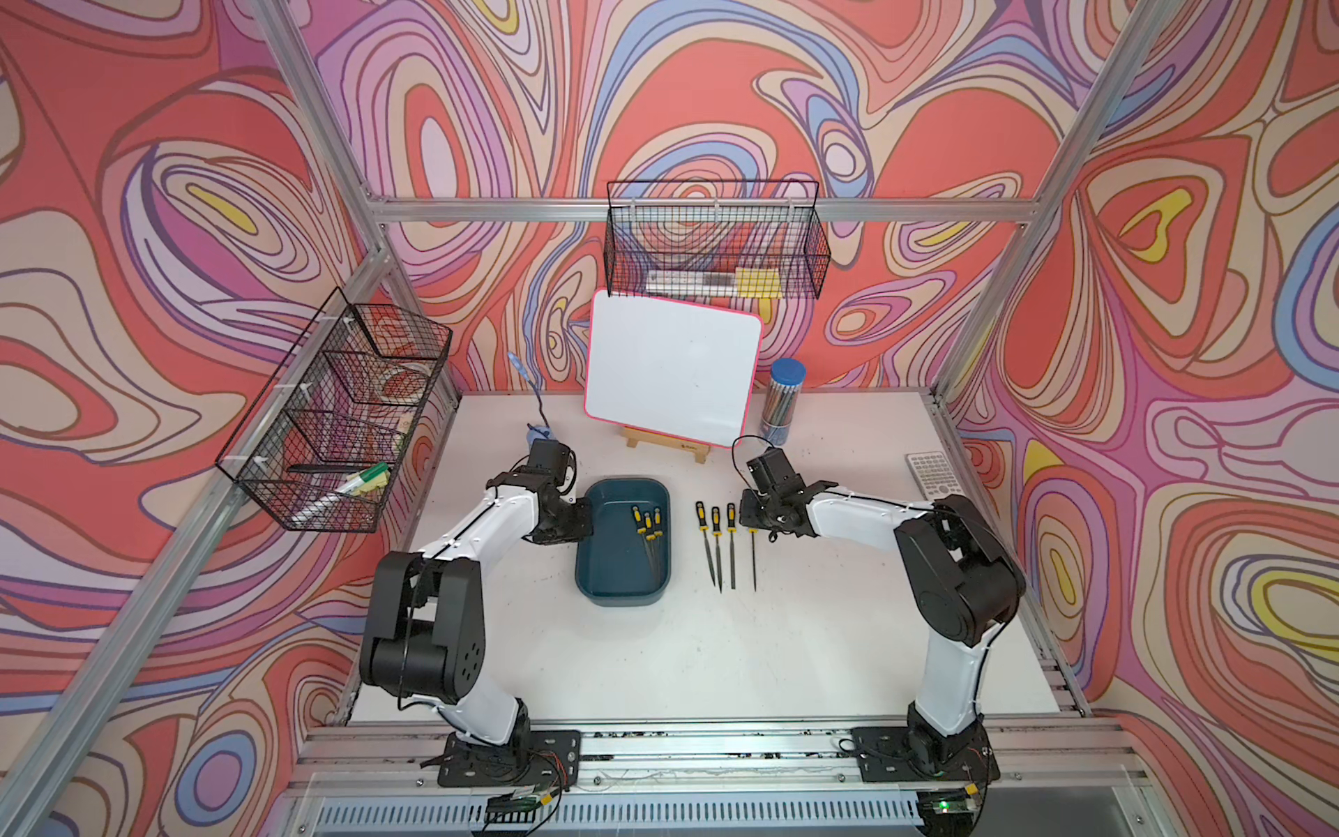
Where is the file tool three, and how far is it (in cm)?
(730, 508), 101.2 cm
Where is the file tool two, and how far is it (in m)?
(716, 517), 0.999 m
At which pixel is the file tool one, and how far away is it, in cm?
(704, 527), 99.0 cm
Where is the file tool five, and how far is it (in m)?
(656, 513), 1.001 m
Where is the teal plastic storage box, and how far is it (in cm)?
(616, 566), 92.2 cm
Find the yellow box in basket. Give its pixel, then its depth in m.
(769, 279), 0.920 m
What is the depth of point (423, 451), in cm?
113.7
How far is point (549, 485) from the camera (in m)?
0.695
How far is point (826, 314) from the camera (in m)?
1.113
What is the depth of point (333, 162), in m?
0.821
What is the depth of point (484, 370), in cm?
120.9
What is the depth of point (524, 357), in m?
1.185
